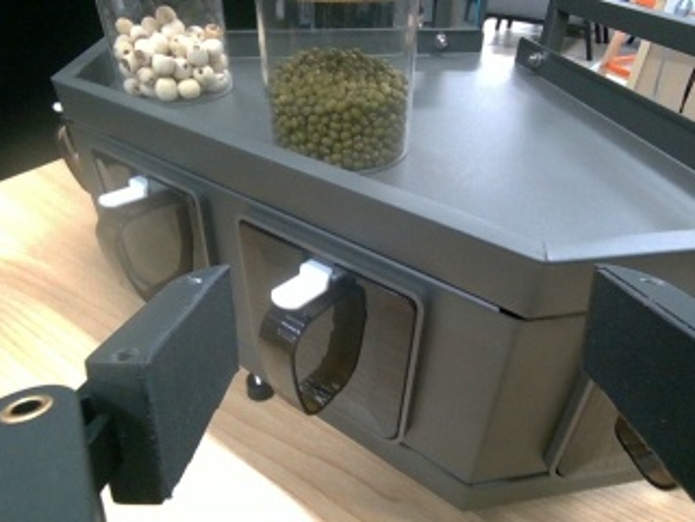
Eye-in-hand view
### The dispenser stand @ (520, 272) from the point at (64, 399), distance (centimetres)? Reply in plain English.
The distance is about 10.1 cm.

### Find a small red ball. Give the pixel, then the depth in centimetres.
I can't spot any small red ball.

